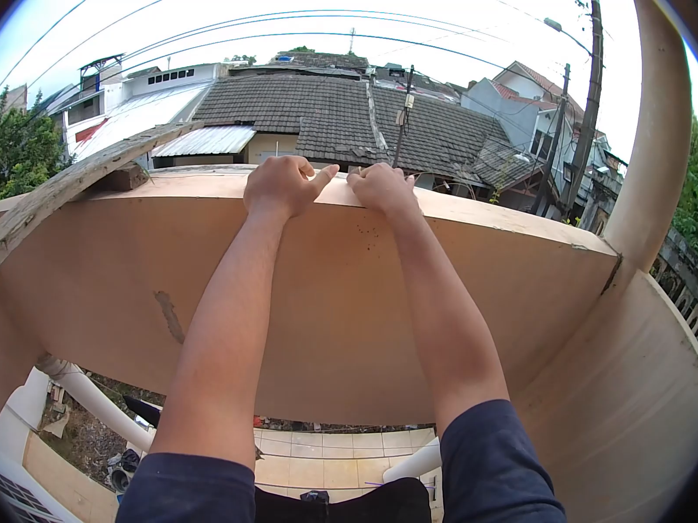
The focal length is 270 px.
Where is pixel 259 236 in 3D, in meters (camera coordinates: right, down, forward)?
(-0.102, -0.029, 0.295)

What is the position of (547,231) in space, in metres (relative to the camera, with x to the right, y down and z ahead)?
(0.454, -0.068, 0.486)

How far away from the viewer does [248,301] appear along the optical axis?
0.782ft

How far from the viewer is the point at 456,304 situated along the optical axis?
285 millimetres

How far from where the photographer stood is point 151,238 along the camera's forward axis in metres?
0.410

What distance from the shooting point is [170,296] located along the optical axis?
1.623 feet

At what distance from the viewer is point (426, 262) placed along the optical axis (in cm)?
31.5

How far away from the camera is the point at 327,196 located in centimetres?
40.2

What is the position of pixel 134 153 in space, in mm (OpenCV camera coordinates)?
(-474, -243, 414)

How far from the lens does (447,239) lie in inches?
17.63

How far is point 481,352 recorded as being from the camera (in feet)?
0.827

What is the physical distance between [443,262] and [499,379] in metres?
0.159

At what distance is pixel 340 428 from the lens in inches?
131.31
